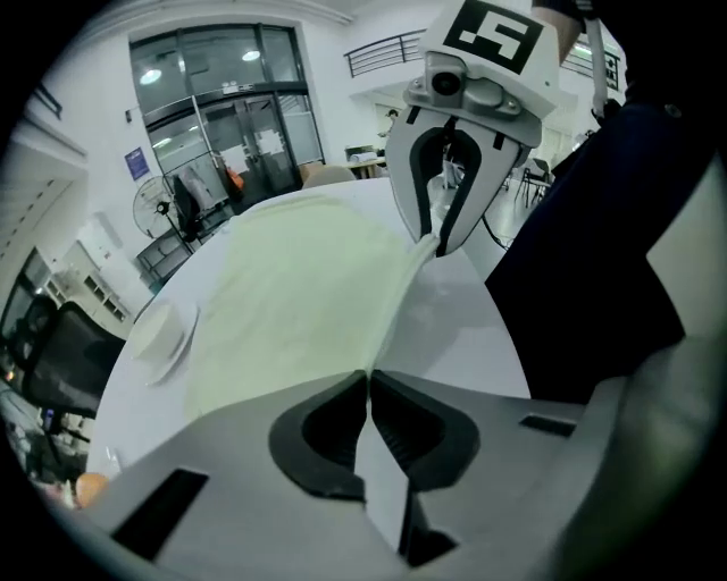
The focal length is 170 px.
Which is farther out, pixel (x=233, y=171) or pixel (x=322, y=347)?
Pixel (x=233, y=171).
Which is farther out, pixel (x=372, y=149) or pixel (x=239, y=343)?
Pixel (x=372, y=149).
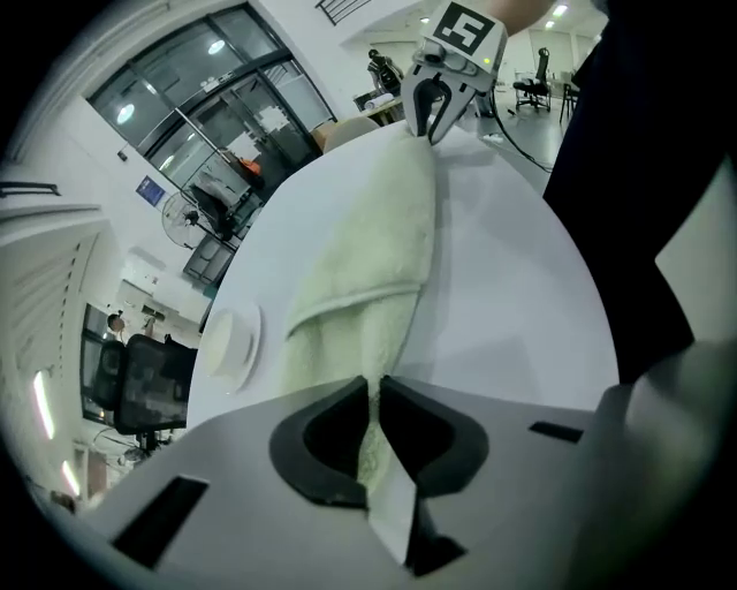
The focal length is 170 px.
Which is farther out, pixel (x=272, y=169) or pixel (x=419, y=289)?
Pixel (x=272, y=169).
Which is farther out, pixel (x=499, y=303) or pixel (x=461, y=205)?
Pixel (x=461, y=205).
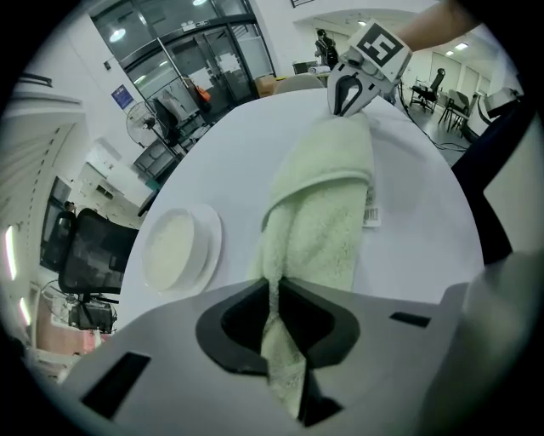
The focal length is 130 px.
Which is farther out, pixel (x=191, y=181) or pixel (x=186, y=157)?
Pixel (x=186, y=157).
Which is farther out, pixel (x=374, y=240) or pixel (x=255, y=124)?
Pixel (x=255, y=124).
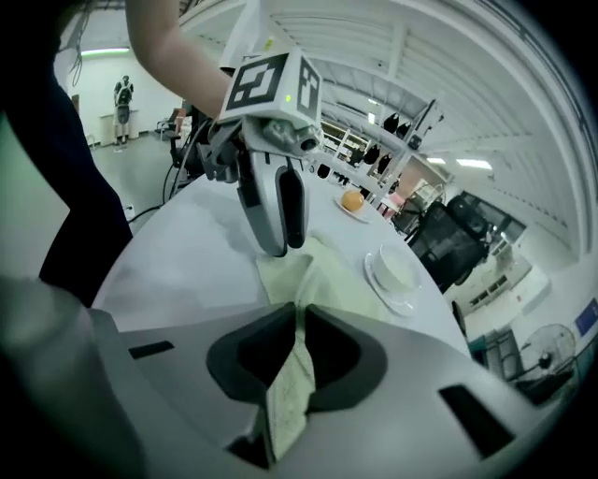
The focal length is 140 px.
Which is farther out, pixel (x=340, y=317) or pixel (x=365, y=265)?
Pixel (x=365, y=265).
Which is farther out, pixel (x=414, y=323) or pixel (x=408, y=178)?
Pixel (x=408, y=178).
